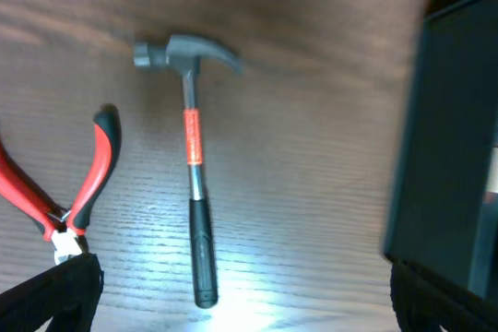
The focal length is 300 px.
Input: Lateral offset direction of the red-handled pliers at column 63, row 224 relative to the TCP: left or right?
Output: left
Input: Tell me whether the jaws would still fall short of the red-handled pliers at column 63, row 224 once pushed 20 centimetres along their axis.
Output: no
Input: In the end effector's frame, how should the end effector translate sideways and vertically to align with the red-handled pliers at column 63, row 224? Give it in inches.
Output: 4.8 inches left and 1.9 inches down
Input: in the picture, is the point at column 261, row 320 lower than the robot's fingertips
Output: yes
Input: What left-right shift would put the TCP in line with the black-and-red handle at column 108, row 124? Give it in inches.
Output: 3.4 inches left
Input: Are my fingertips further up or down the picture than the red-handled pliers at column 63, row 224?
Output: down
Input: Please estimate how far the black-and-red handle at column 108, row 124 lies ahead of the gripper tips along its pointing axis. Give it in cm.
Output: 10.8 centimetres
